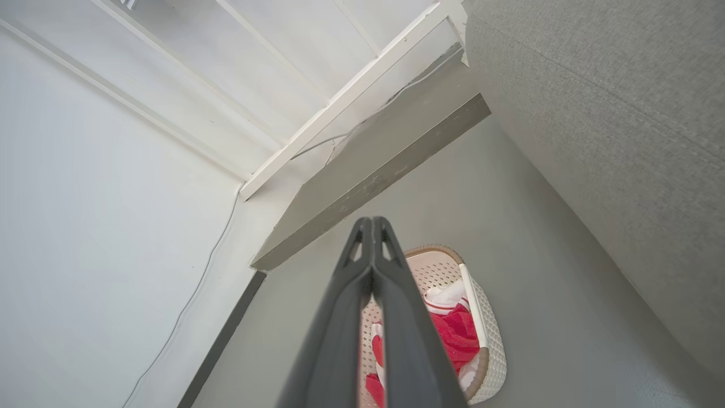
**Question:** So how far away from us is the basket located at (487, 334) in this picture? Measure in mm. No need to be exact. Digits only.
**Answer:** 328

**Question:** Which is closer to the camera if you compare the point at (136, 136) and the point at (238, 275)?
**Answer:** point at (136, 136)

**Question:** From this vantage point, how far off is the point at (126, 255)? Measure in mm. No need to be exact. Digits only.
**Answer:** 800

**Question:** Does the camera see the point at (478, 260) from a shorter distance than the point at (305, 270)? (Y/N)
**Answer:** Y

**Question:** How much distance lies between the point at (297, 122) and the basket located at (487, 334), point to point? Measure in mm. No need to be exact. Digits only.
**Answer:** 940

